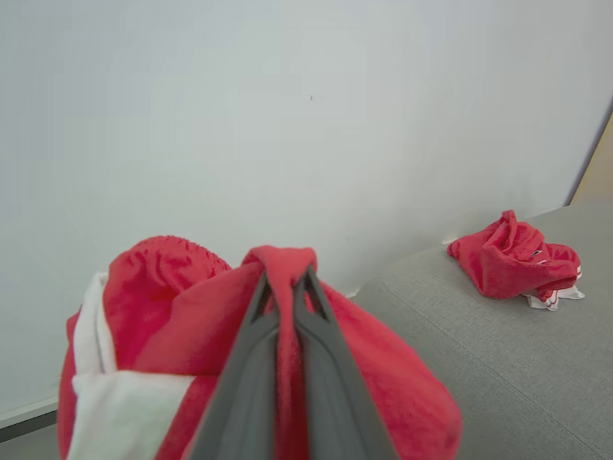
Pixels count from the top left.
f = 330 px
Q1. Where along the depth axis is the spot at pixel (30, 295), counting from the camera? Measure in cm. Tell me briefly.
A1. From where the picture was taken, the spot at pixel (30, 295) is about 49.5 centimetres away.

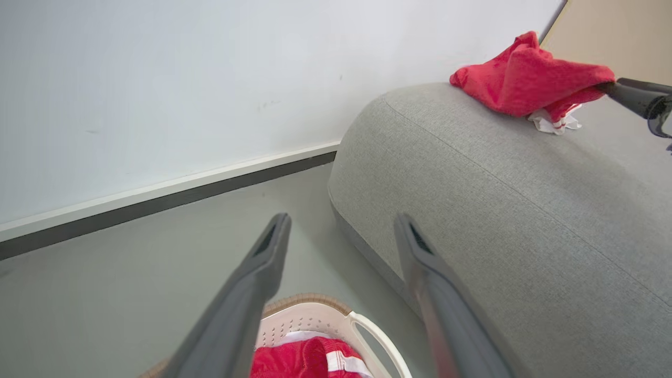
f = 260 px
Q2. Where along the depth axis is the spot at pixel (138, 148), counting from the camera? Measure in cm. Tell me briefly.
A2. From where the picture was taken, the spot at pixel (138, 148) is about 43.6 centimetres away.

